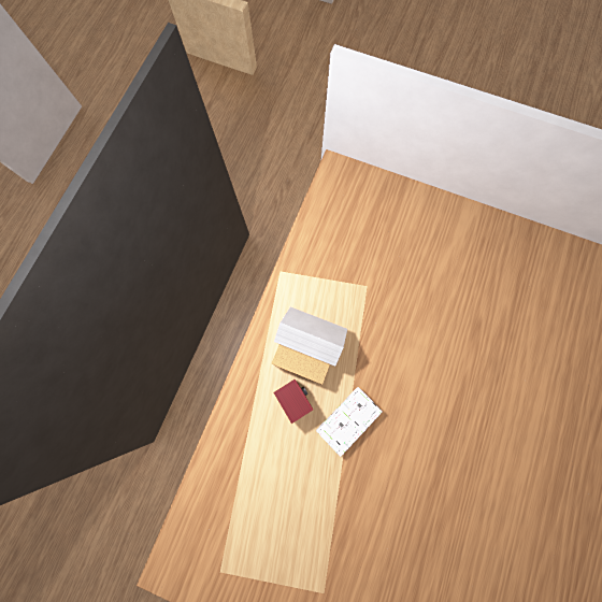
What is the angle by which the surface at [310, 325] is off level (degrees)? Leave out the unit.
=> 52
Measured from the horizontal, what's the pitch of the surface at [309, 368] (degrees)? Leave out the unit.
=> 0
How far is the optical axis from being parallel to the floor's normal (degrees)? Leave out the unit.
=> 13
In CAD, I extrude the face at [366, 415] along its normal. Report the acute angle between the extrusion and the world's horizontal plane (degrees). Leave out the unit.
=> 90
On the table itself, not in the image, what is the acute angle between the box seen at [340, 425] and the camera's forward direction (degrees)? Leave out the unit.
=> 46
